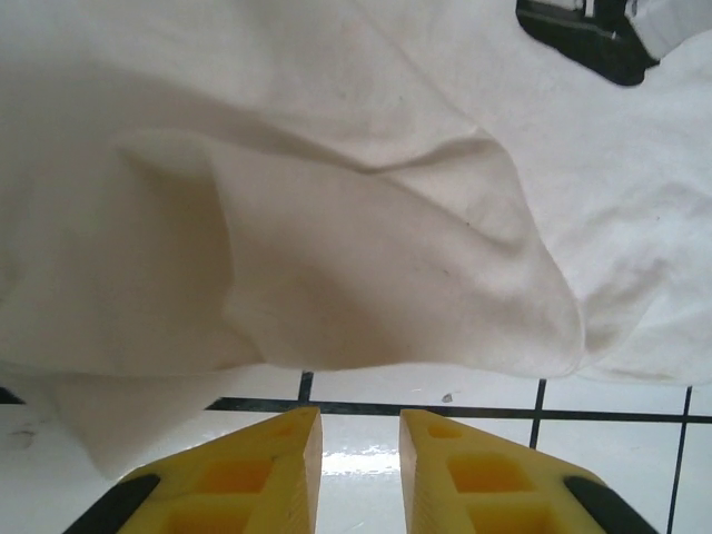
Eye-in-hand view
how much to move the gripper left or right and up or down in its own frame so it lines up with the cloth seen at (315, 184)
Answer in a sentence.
To center the cloth seen at (315, 184) on the tool axis, the gripper moves 0.013 m left and 0.036 m up.
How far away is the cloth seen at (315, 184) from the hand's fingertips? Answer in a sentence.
The distance from the fingertips to the cloth seen at (315, 184) is 0.073 m.
